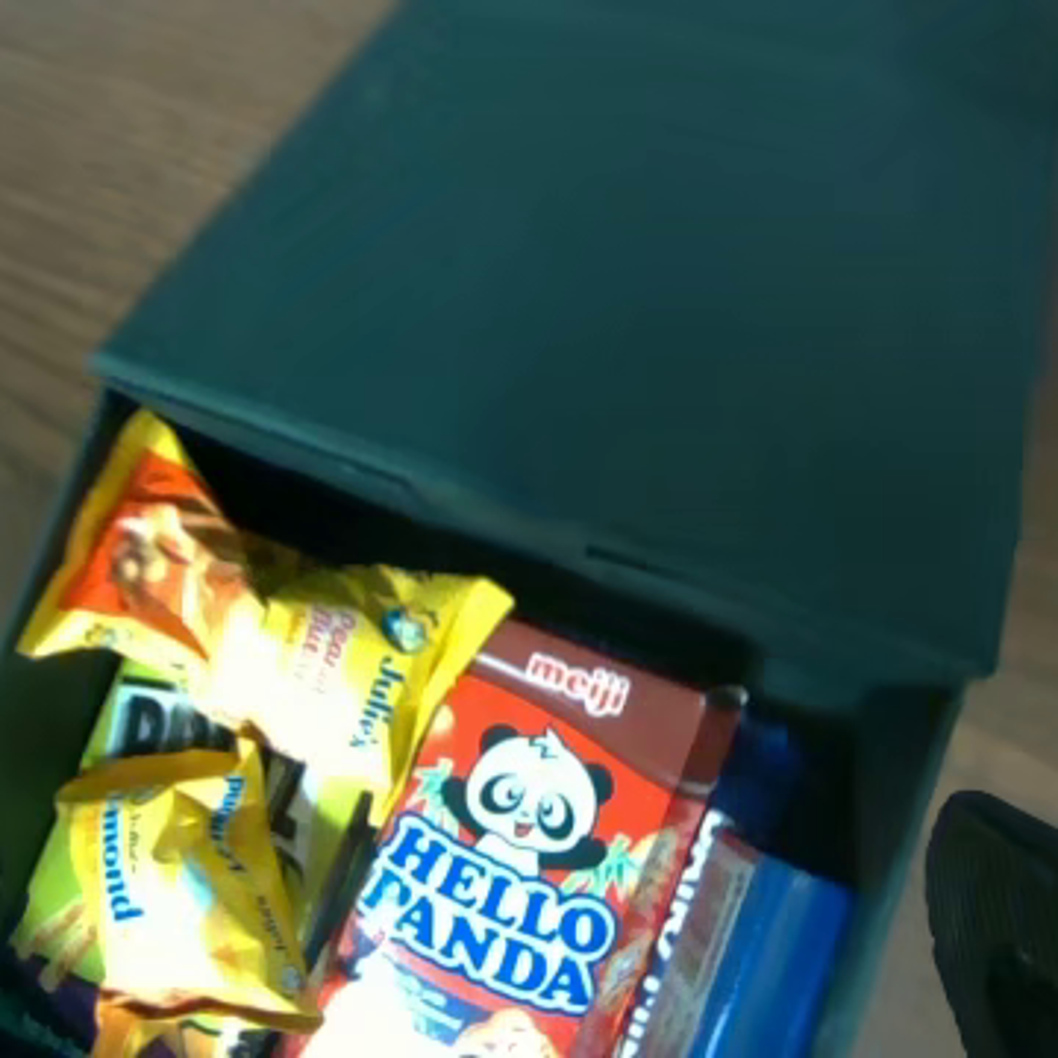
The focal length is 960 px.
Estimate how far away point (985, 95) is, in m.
0.27
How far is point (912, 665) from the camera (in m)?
0.18
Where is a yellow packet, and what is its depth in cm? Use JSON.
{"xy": [160, 812], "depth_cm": 21.5}
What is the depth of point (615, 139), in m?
0.26
